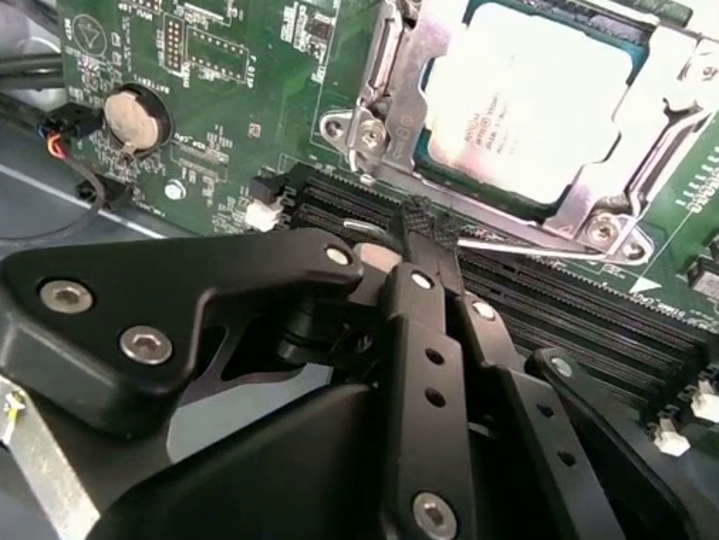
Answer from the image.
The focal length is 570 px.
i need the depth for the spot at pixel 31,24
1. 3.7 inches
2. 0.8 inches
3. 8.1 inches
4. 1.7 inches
3. 8.1 inches
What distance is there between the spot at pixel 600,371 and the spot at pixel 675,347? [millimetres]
24 millimetres.
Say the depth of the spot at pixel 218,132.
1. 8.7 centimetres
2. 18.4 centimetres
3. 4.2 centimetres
2. 18.4 centimetres
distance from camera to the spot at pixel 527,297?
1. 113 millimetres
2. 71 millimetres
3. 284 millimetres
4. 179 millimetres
4. 179 millimetres
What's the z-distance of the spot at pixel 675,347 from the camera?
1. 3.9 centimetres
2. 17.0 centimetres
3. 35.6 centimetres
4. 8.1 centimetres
2. 17.0 centimetres
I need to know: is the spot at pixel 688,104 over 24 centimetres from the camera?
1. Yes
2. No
2. No
